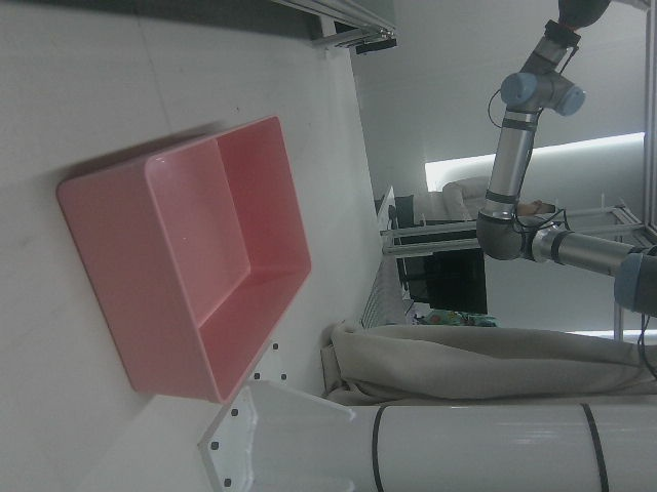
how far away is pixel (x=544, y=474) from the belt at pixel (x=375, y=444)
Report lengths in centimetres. around 20.2cm
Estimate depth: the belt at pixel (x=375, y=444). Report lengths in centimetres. around 61.6cm
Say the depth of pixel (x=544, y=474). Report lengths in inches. around 21.7in
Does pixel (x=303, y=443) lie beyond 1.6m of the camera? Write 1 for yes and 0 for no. 0
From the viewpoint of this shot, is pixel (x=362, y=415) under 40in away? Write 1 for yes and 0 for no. 1
